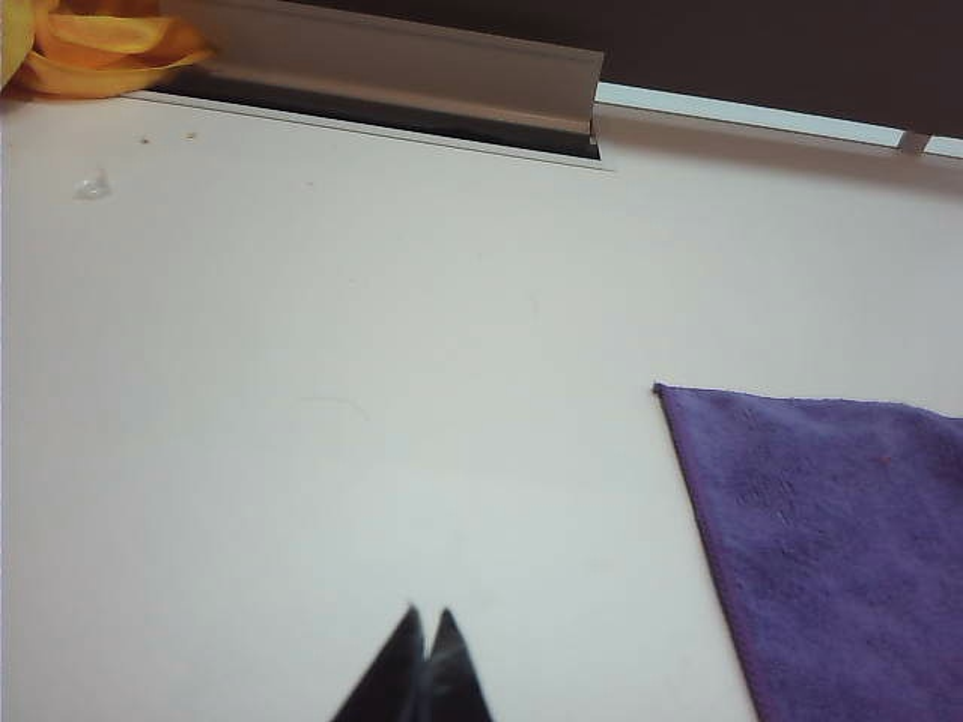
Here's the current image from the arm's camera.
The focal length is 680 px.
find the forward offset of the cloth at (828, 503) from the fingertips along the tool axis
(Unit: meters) 0.150
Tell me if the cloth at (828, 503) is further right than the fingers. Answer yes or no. yes
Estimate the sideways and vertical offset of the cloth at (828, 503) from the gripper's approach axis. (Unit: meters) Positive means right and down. 0.142, 0.103
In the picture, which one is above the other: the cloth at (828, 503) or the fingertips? the cloth at (828, 503)
